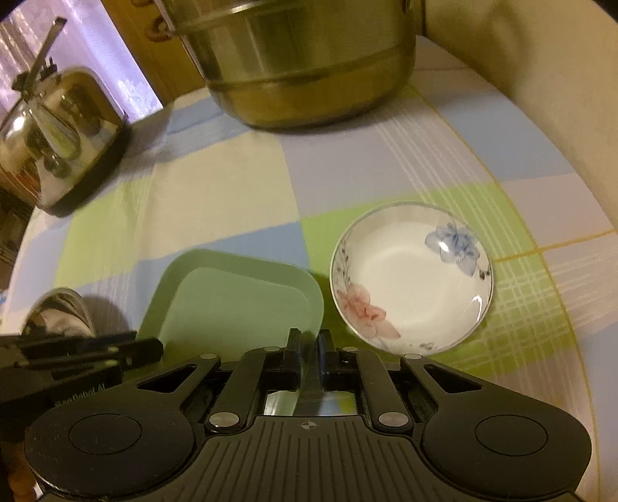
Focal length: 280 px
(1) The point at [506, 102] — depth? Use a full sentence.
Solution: Along the camera's viewing axis, the point at [506, 102] is 0.249 m out.
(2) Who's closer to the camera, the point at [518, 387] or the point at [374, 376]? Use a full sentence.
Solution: Out of the point at [518, 387] and the point at [374, 376], closest to the camera is the point at [374, 376].
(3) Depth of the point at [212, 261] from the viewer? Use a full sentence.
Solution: The estimated depth of the point at [212, 261] from the camera is 0.195 m.
